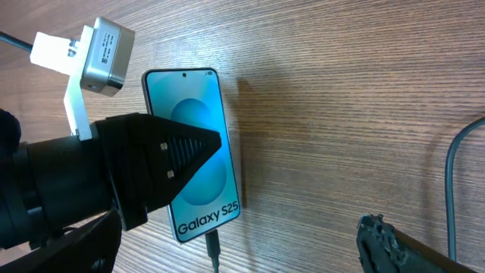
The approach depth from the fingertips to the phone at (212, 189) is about 11.1 centimetres.
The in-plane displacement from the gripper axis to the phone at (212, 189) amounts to 2.6 centimetres to the left and 6.6 centimetres down.
